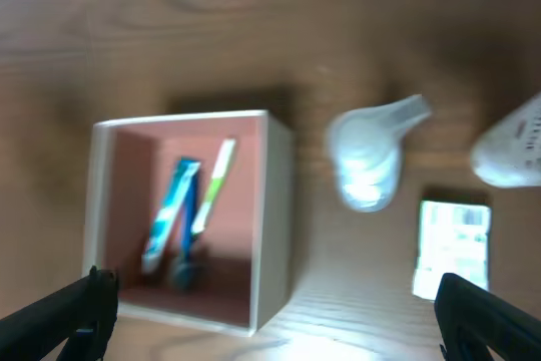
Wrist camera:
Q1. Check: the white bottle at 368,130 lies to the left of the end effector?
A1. nope

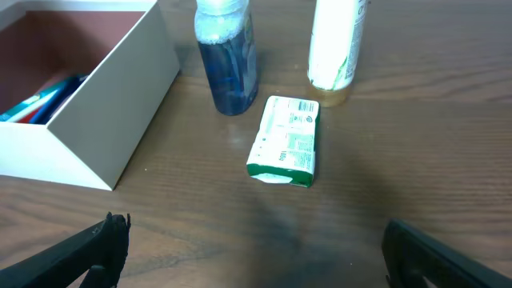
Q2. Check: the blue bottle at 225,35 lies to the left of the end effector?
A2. yep

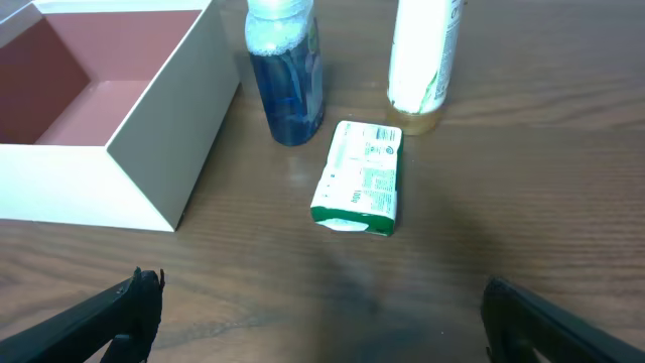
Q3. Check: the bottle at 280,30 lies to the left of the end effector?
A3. yep

